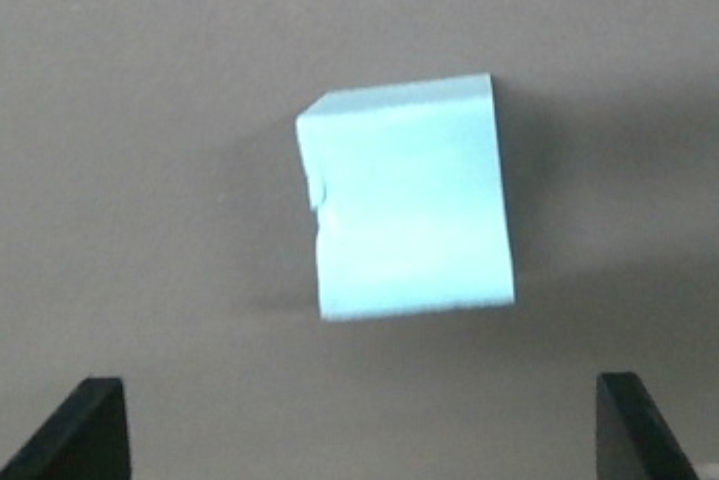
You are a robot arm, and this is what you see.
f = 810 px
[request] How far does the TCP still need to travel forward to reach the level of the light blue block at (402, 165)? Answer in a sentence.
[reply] The fingertips would draw even with the light blue block at (402, 165) after a forward move of 2.8 inches.
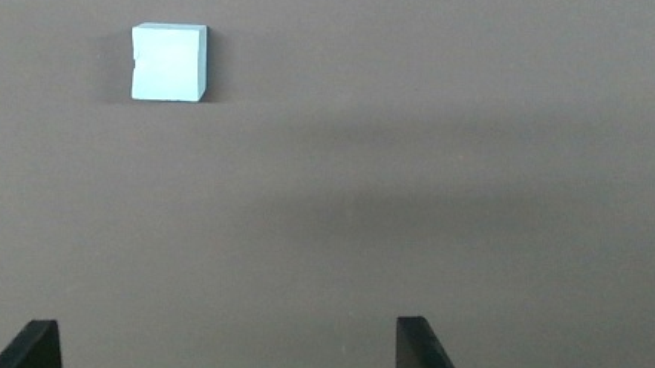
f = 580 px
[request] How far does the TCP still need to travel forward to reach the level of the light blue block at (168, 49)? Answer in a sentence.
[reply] The fingertips would draw even with the light blue block at (168, 49) after a forward move of 13.2 inches.
